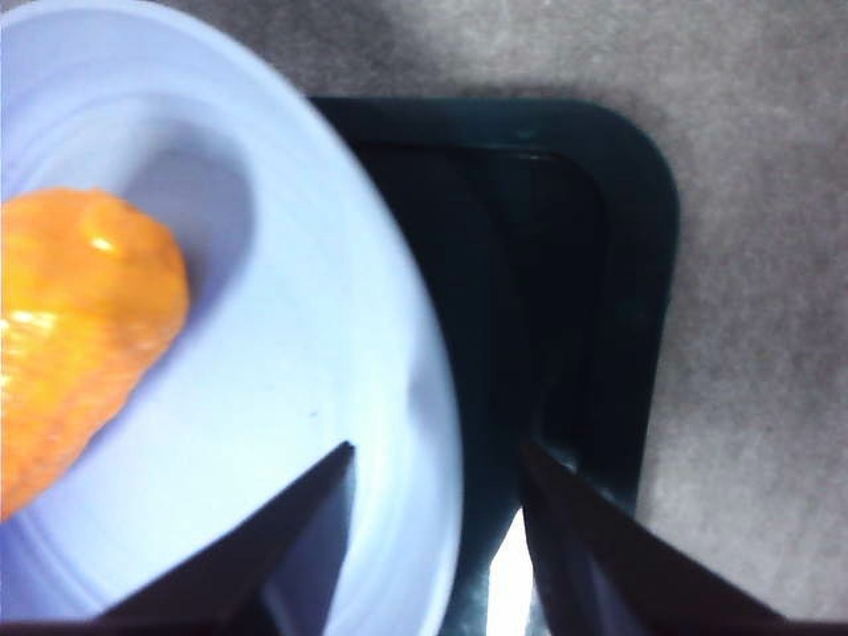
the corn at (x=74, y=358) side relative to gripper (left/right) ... Left.
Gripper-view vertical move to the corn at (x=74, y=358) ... Up.
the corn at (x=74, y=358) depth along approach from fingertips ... 1.8 cm.
